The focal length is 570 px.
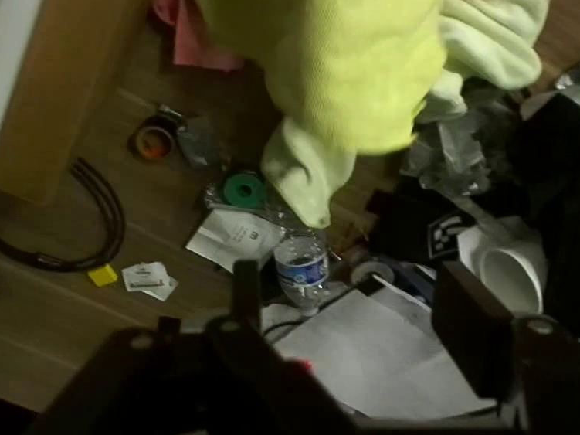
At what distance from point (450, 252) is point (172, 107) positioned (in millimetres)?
364

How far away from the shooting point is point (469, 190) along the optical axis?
0.64 metres

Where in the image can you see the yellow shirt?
(344, 44)

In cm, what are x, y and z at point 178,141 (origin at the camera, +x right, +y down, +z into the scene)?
(-13.1, -8.9, 65.8)

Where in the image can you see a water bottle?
(302,268)

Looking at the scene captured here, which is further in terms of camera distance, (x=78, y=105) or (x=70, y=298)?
(x=70, y=298)

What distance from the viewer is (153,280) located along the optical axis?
78.0cm

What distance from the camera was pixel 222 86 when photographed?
0.62 m

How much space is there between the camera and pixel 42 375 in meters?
0.91

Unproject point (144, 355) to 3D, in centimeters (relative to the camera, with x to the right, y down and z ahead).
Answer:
(-2.9, 2.7, 11.0)

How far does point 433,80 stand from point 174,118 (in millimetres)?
298

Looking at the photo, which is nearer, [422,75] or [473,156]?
[422,75]

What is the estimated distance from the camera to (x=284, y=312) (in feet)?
2.60

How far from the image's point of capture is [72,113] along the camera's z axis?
0.37 metres

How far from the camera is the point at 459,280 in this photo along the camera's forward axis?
154mm

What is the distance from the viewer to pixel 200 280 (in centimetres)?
78.4

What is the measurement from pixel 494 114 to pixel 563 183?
10.1cm

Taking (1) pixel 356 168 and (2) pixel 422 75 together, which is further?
(1) pixel 356 168

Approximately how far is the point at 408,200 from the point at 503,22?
0.24m
